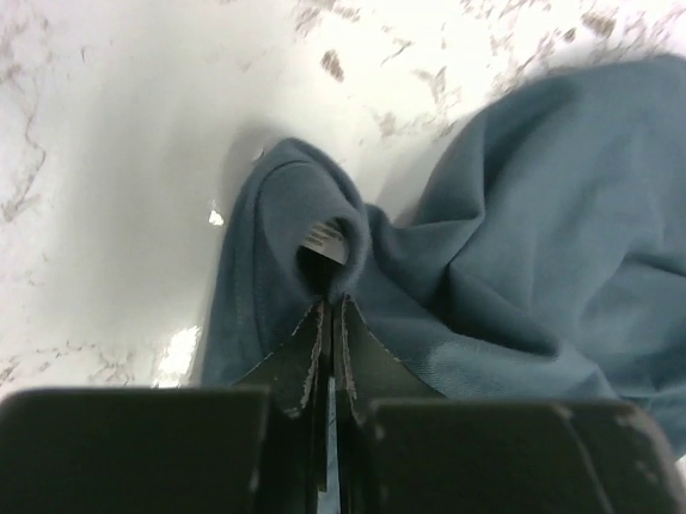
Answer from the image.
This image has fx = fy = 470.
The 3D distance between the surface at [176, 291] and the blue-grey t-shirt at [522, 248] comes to 138 millimeters.
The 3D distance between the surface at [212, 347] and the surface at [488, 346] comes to 100 millimeters.
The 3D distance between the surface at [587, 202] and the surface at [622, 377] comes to 113 millimeters.
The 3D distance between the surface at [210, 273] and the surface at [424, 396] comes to 100 millimeters.
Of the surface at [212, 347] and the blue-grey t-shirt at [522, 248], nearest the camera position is the surface at [212, 347].
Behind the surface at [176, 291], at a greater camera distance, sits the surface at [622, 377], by 113 millimeters.
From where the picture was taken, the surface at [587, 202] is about 218 millimeters away.
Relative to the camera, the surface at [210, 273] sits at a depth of 156 millimeters.
